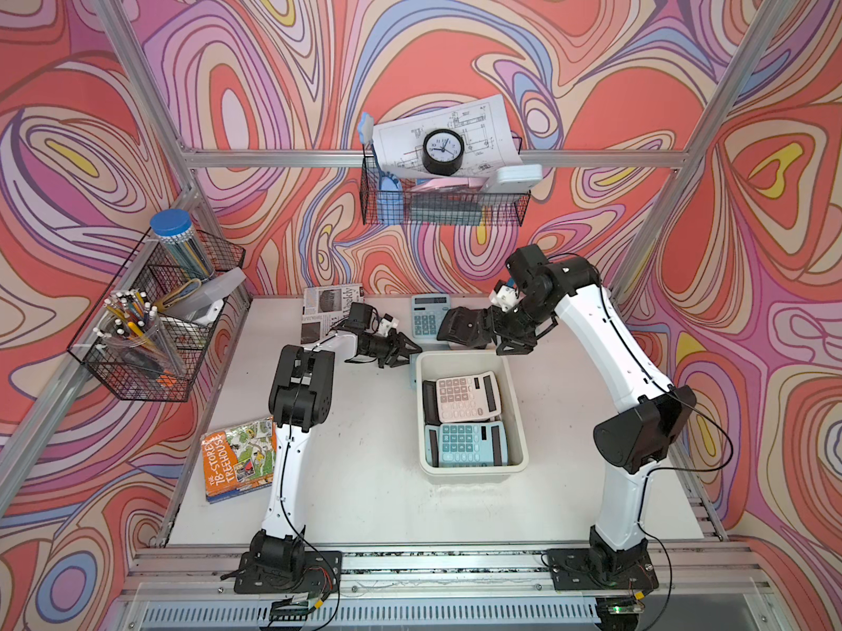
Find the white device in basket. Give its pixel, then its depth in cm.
(512, 177), 72.2 cm
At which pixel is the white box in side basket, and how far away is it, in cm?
(203, 306), 73.6 cm
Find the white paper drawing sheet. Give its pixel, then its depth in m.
(473, 138), 0.846 m
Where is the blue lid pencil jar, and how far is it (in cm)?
(174, 227), 70.3 cm
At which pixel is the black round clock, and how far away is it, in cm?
(443, 149), 80.0 cm
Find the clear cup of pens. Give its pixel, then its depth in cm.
(130, 323), 57.2 cm
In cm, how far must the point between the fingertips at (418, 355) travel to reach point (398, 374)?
7.6
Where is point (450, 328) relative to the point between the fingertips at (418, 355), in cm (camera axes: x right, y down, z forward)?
9.0, -7.2, 2.4
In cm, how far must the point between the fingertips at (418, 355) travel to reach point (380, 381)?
12.6
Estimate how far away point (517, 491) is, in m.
0.855
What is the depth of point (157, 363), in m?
0.686
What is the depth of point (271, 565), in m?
0.650
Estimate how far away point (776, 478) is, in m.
0.709
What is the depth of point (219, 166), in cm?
93.1
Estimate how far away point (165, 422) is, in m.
0.877
